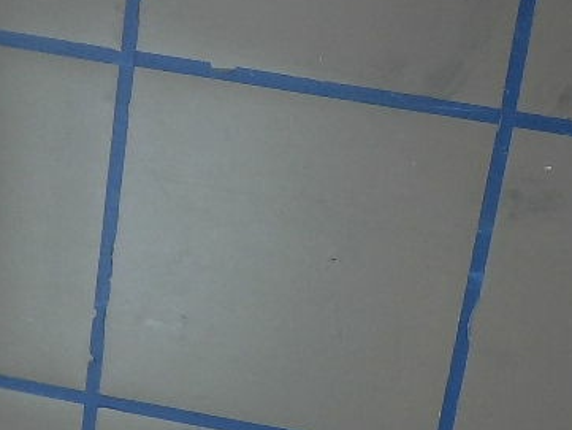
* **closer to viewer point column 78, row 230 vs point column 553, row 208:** point column 553, row 208
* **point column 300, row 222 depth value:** 48.4 cm
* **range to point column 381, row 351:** 49.1 cm
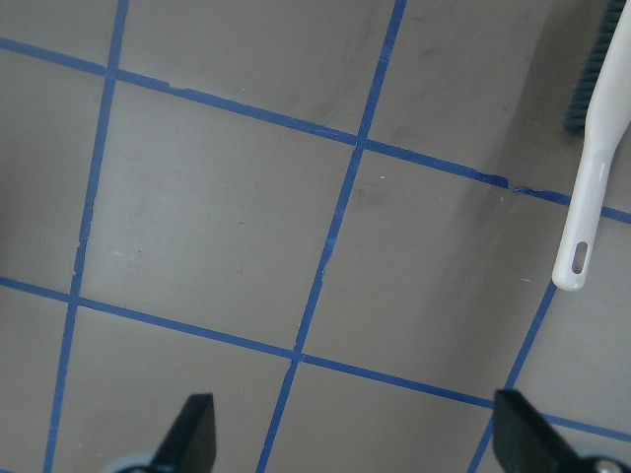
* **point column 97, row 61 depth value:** 42.9 cm
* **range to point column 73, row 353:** 50.3 cm
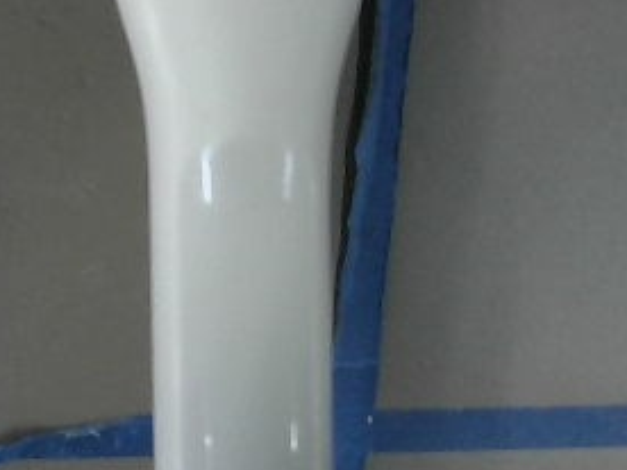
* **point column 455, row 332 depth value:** 22.0 cm
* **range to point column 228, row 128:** 13.0 cm
